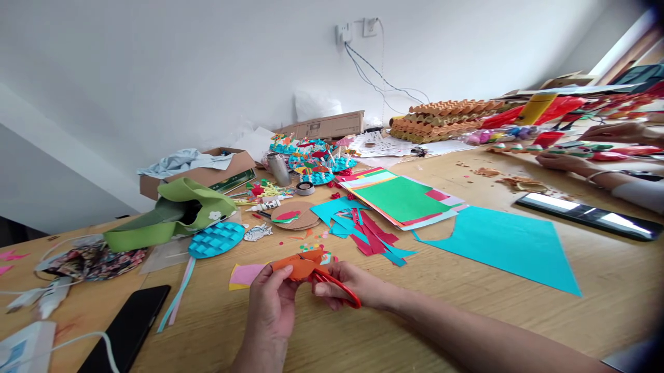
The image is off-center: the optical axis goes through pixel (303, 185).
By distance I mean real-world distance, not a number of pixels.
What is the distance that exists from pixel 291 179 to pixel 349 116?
55.5cm

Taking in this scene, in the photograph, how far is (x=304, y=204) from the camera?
1.751 feet

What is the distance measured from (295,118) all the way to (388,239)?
1.007 m

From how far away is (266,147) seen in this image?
100.9cm

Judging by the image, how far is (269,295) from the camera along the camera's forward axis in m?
0.214

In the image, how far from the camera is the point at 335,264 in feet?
0.870

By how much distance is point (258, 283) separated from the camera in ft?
0.819

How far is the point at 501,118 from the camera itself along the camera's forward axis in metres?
0.812

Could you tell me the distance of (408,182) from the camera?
551 millimetres

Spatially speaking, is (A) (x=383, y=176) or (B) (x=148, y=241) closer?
(B) (x=148, y=241)

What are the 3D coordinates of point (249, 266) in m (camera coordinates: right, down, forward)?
(-0.124, 0.246, 0.372)

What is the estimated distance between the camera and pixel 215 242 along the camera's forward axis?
43.1 cm

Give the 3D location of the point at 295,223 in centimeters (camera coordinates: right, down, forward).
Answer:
(-2.2, 13.9, 45.1)

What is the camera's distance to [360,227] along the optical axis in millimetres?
420

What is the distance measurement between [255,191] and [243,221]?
0.149m

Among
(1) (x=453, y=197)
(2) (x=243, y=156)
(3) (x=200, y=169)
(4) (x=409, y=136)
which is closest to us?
(1) (x=453, y=197)

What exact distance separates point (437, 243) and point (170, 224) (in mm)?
599

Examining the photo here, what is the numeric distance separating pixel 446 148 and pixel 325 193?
678 mm

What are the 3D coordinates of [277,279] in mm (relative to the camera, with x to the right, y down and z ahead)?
(-36, 175, 229)

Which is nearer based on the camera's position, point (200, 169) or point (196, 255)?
point (196, 255)

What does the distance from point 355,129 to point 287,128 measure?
42.7 centimetres

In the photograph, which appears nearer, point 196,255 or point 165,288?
point 165,288

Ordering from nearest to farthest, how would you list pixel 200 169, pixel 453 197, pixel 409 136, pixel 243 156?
1. pixel 453 197
2. pixel 200 169
3. pixel 243 156
4. pixel 409 136
